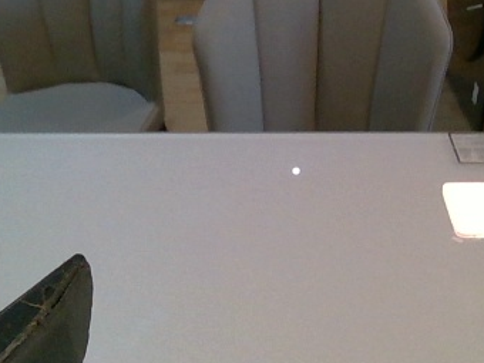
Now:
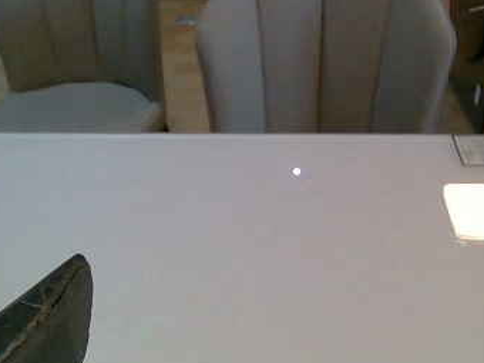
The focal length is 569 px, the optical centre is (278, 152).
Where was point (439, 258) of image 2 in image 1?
[436, 256]
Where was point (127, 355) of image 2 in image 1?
[125, 354]
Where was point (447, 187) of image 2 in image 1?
[446, 185]
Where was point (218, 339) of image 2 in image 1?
[216, 338]
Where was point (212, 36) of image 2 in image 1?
[210, 36]
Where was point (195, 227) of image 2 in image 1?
[193, 226]
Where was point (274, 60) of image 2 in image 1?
[271, 59]
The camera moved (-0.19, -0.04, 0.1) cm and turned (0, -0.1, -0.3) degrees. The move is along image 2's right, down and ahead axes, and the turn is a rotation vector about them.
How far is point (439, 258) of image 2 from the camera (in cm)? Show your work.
In image 1: (436, 256)
Lens distortion: small
Corrected for the turn = (436, 256) rotated by (0, 0.1, 0.3) degrees = (437, 257)
Parallax in x = 437 - 439 = -2 px, too small to triangulate
Depth by eye ≈ 61.5 cm
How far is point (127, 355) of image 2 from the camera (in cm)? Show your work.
In image 1: (125, 354)
Lens distortion: small
Corrected for the turn = (125, 354) rotated by (0, 0.1, 0.3) degrees = (125, 353)
Parallax in x = 125 - 127 = -2 px, too small to triangulate
Depth by eye ≈ 50.4 cm
